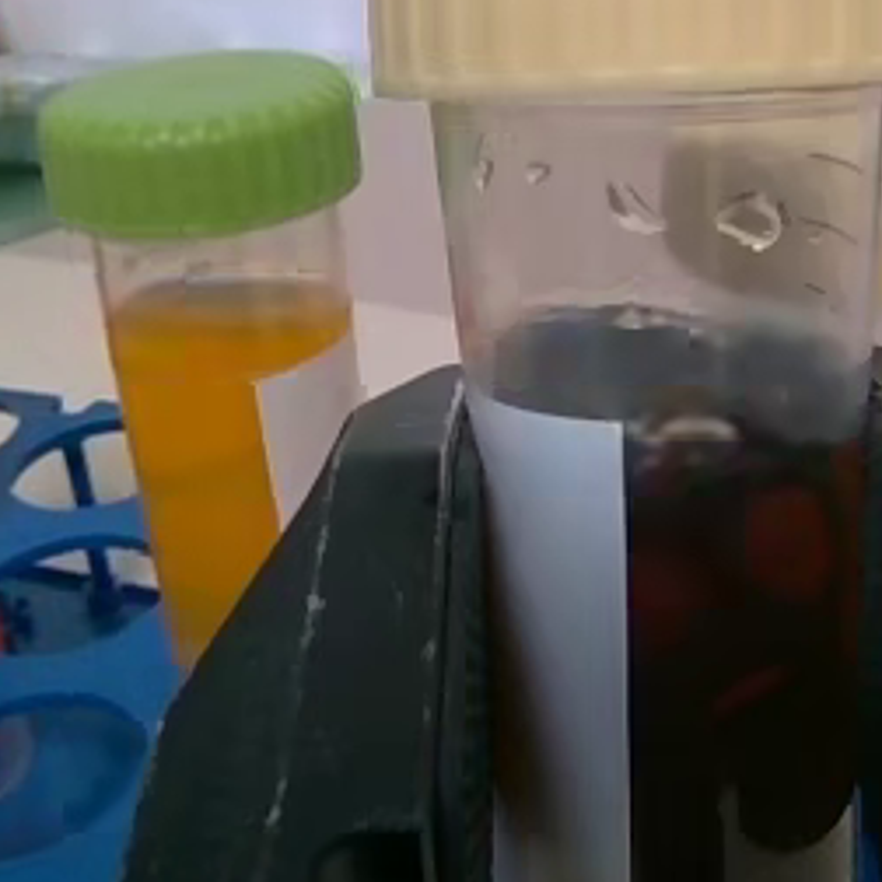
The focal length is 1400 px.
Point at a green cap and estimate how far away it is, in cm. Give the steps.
Pixel: (229, 138)
Edge pixels: (45, 165), (354, 126)
Span in pixels = sqrt((354 - 45)^2 + (165 - 126)^2) = 311 px
Physical span: about 3.3 cm
Depth = focal length * physical span / span in pixels = 1400 * 3.3 / 311 = 14.9 cm
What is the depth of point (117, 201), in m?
0.143
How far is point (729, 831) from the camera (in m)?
0.078
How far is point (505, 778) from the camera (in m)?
0.081
